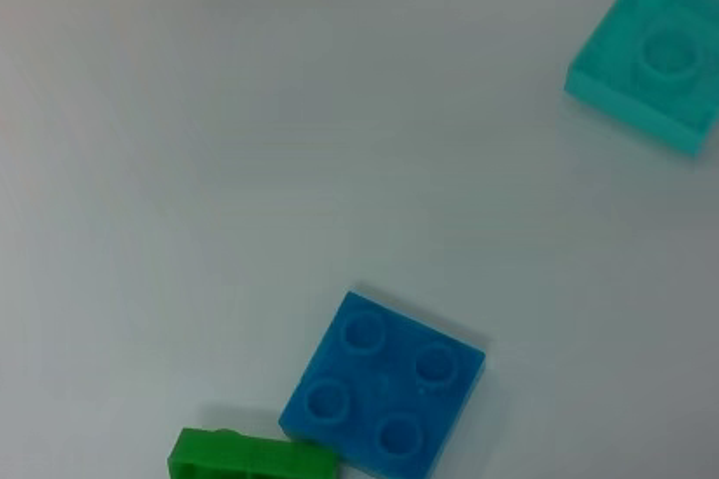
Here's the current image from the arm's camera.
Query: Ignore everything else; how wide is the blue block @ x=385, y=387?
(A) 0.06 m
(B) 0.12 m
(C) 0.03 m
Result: (C)
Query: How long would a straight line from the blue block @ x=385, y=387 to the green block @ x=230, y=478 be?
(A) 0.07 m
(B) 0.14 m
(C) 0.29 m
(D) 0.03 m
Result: (D)
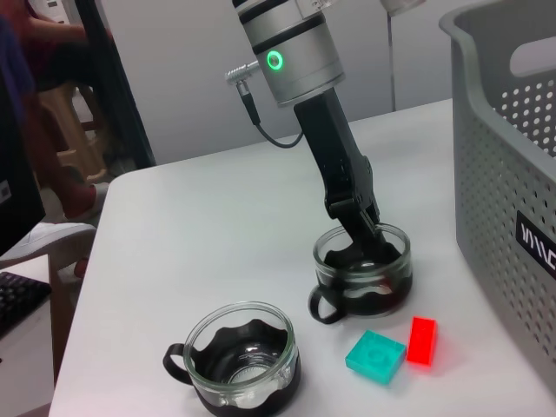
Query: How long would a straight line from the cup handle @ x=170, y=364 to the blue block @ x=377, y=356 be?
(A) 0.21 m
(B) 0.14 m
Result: (B)
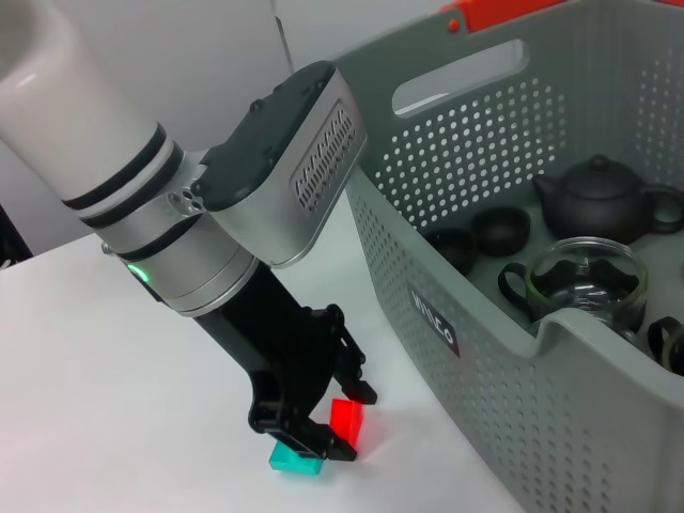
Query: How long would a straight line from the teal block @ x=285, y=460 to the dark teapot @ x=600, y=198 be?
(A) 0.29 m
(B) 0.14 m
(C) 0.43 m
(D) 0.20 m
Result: (A)
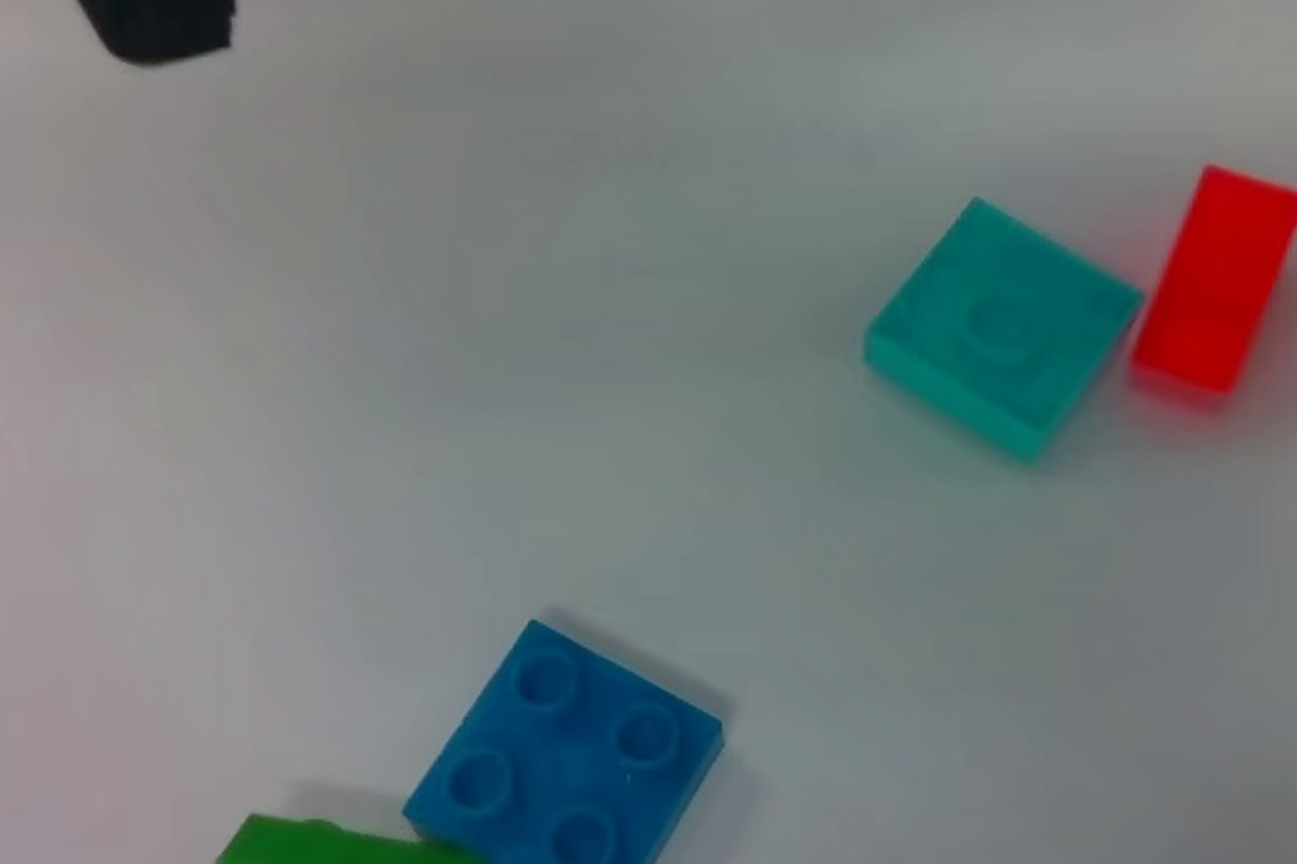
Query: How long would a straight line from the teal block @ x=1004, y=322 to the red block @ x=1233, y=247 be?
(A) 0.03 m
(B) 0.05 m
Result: (A)
